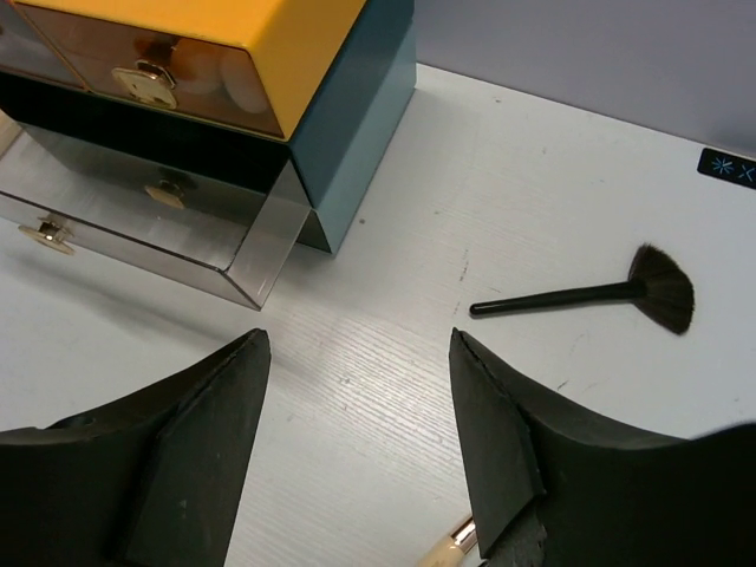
If this photo were placed immediately to the left of another photo, would the thin brush at column 657, row 286 be closer to the join than to this photo's outer edge?

yes

Which has fewer pixel columns between it and the image's right edge: the gold knob at column 51, row 235 or the thin brush at column 657, row 286?

the thin brush

